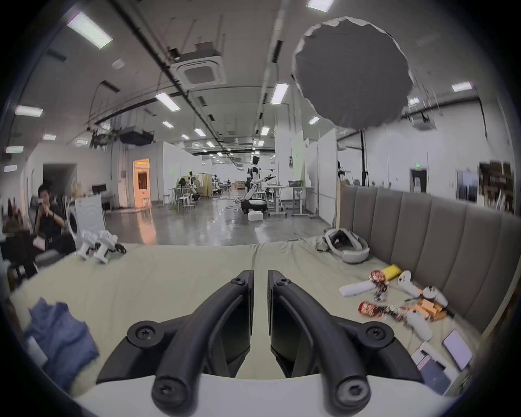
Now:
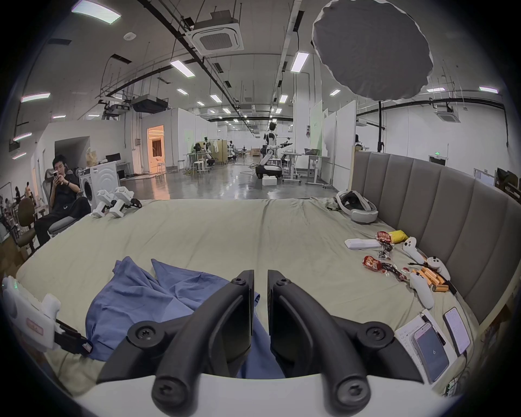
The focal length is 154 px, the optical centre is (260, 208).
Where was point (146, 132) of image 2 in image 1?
[132, 164]
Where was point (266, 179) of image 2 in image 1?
[252, 214]
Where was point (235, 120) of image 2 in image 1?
[219, 153]
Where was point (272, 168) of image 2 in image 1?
[257, 202]
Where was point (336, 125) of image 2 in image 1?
[318, 153]
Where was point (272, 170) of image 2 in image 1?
[258, 204]
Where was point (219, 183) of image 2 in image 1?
[205, 219]
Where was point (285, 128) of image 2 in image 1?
[268, 159]
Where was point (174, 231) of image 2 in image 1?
[161, 288]
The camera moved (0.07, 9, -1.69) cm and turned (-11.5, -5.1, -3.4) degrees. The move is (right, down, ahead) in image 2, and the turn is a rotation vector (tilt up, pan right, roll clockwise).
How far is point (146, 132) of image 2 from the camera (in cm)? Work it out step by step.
In image 1: (132, 164)
Lens distortion: too large to triangulate
Depth by eye ≈ 544.0 cm
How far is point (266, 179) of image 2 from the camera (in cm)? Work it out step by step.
In image 1: (252, 214)
Lens distortion: small
Corrected for the turn = (252, 214) rotated by (11.5, 5.1, 3.4) degrees = (266, 183)
Parallax in y = 183 - 179 = 4 px, too small to triangulate
Depth by eye ≈ 339.9 cm
